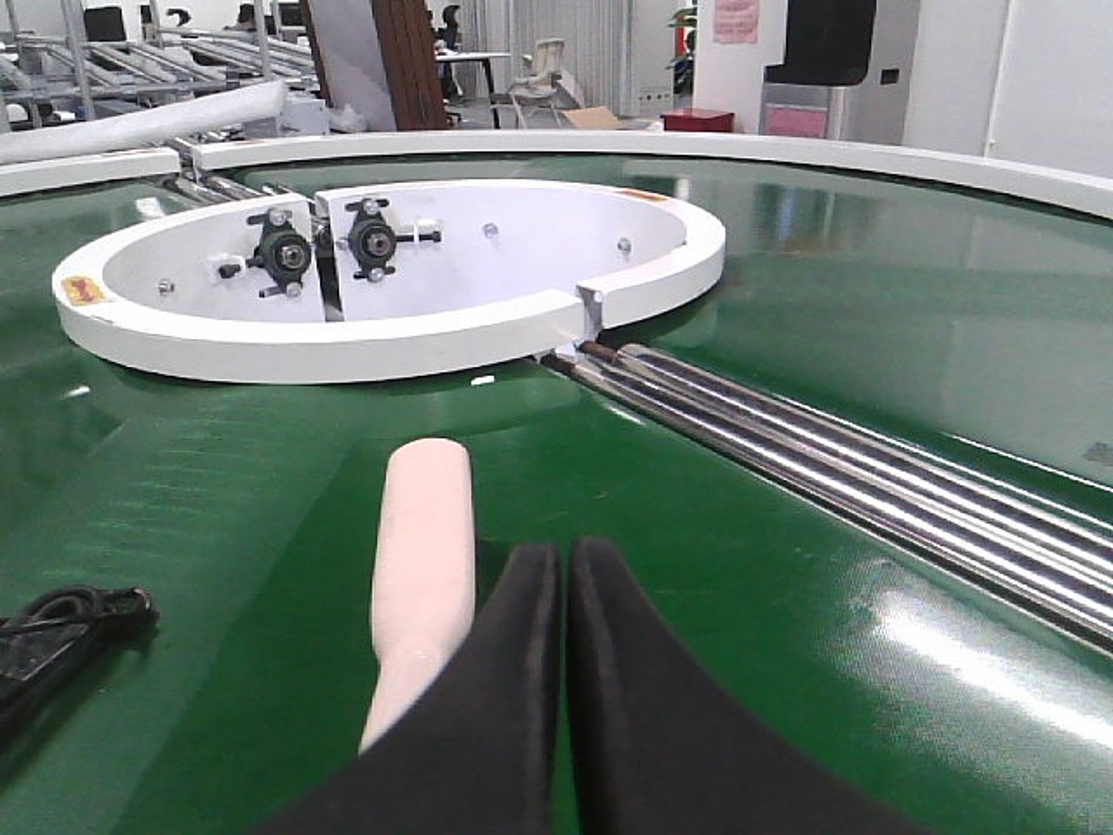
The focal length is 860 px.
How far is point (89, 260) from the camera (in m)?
0.790
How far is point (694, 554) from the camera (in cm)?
42.2
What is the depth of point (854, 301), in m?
0.778
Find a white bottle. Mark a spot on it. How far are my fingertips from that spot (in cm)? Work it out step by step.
Where the fingertips would meet: at (559, 605), depth ≈ 12.0 cm
White bottle: at (425, 559), depth ≈ 32.1 cm
Ahead = object depth - fingertip depth = 32.1 - 12.0 = 20.1 cm
Right of the fingertips ≈ -5.0 cm
Down from the fingertips ≈ 3.3 cm
Total distance = sqrt(ahead^2 + right^2 + down^2) = sqrt(20.1^2 + (-5.0)^2 + 3.3^2) = 21.0 cm
